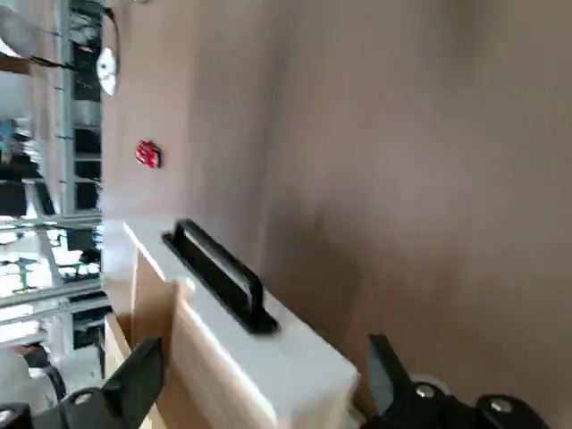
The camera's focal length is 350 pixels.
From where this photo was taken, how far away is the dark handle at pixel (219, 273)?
about 0.320 m
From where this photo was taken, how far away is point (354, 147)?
about 0.378 m
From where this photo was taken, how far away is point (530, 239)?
about 0.257 m
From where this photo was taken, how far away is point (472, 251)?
about 0.290 m
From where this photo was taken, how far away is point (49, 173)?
about 2.156 m
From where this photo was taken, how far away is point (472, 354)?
about 0.297 m
